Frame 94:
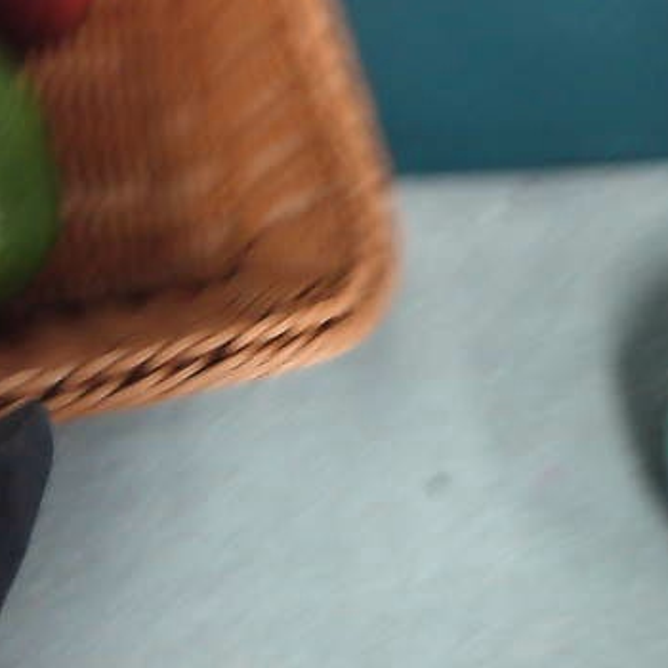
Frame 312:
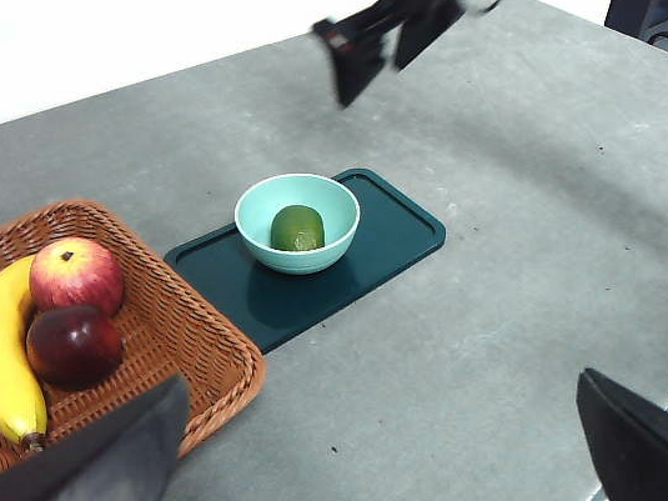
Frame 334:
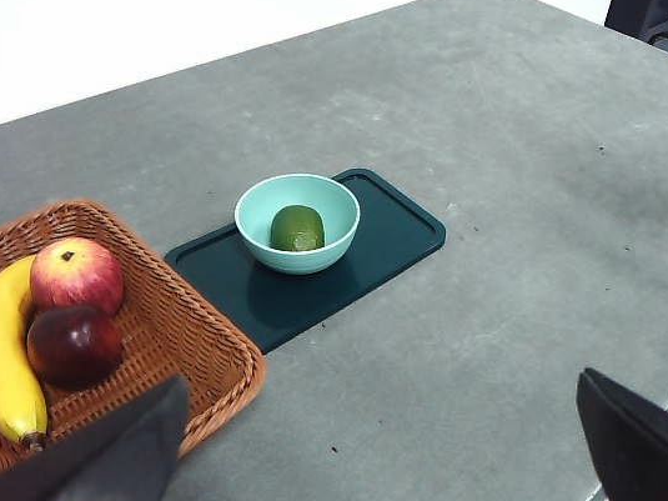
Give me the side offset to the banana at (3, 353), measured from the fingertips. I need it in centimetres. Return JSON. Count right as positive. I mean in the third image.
{"right_cm": -29}

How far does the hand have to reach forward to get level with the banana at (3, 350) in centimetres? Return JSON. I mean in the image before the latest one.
{"result_cm": 27}

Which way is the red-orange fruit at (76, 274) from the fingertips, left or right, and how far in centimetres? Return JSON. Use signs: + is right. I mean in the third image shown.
{"right_cm": -25}

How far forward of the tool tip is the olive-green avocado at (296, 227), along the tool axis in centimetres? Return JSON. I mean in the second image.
{"result_cm": 42}

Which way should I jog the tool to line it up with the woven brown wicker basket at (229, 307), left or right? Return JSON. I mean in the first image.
{"result": "left"}

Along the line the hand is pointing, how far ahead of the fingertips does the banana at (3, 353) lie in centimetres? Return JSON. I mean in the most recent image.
{"result_cm": 27}

